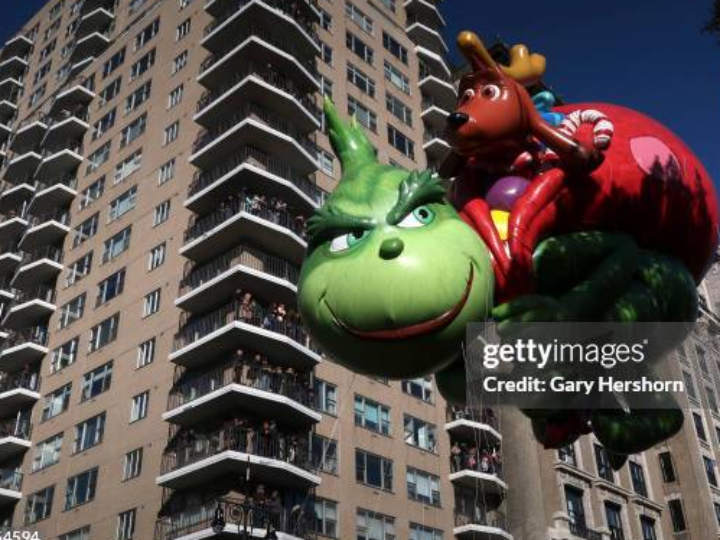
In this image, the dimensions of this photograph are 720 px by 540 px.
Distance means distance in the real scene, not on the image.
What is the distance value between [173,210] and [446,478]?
1535cm

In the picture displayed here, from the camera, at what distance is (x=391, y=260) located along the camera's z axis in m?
6.71

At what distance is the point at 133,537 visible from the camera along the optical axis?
90.5 ft

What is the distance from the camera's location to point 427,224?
709 cm

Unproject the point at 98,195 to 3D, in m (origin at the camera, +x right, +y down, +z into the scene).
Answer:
(-12.41, -3.53, 40.84)

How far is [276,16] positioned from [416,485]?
20.0 m

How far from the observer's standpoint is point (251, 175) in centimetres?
3157

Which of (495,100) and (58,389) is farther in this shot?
(58,389)

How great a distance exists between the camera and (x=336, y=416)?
1198 inches

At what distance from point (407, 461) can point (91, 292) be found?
618 inches

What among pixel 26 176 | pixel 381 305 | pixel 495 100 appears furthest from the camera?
pixel 26 176

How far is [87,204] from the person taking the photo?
41.5 metres

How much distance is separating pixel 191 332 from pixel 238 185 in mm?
5831

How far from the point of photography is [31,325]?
40.4 m

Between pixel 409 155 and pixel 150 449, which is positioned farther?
pixel 409 155

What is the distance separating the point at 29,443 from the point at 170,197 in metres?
11.7

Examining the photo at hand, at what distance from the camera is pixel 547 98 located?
29.7 ft

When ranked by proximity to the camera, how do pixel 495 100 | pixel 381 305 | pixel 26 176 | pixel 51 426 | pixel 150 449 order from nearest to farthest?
pixel 381 305, pixel 495 100, pixel 150 449, pixel 51 426, pixel 26 176

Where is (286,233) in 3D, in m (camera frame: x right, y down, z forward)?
(-2.62, -1.31, 30.41)

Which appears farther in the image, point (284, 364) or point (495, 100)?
point (284, 364)

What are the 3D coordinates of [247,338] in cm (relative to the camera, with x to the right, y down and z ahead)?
(-371, 226, 2824)

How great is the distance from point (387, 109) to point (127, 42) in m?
15.1

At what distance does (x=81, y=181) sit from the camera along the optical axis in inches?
1695
